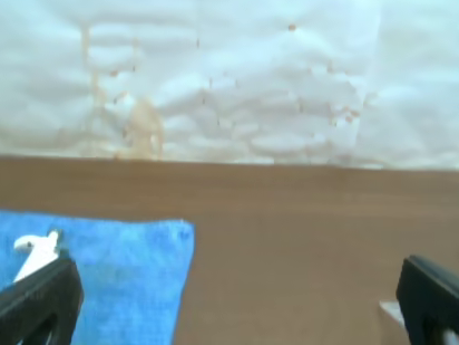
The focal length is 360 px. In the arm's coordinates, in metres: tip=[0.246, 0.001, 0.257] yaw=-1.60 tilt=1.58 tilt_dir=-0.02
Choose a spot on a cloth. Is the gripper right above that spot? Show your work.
Cloth: pixel (123, 267)
Spot straight below the gripper: below the picture
Gap right in the picture: about -0.129 m
Gap up in the picture: about 0.245 m
Picture right, in the arm's axes = (cos(yaw), sin(yaw)) = (cos(-1.60), sin(-1.60)) = (-0.029, -1.000)
Picture up, in the arm's axes = (-sin(yaw), cos(yaw)) = (1.000, -0.029)
Move = gap right * picture right + gap up * picture up = -0.129 * (-0.029, -1.000) + 0.245 * (1.000, -0.029) = (0.249, 0.122) m
New position = tip + move = (0.246, 0.001) + (0.249, 0.122) = (0.495, 0.123) m
Distance to move = sqrt(0.249^2 + 0.122^2) = 0.277 m
Lined up (within 0.02 m)? 0.277 >= 0.02, so no
